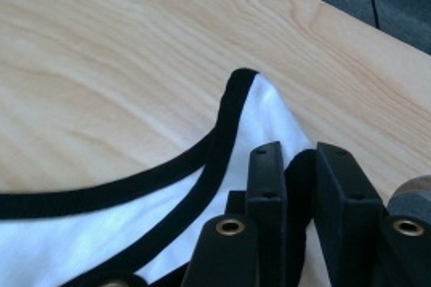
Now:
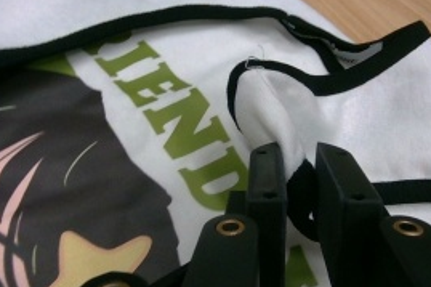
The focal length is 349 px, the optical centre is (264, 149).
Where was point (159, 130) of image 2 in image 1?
out of view
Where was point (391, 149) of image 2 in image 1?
out of view
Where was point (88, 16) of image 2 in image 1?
out of view
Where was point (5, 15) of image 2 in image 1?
out of view
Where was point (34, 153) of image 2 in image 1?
out of view
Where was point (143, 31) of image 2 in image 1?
out of view
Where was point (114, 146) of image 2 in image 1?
out of view
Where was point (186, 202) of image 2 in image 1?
out of view
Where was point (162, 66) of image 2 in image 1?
out of view
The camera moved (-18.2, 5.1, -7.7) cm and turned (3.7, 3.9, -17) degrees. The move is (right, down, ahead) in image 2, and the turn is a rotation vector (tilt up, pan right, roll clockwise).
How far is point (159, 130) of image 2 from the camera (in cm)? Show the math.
In image 1: out of view, so can't triangulate
Depth ≈ 13.1 cm
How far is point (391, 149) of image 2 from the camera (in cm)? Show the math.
In image 1: out of view, so can't triangulate
Depth ≈ 12.1 cm
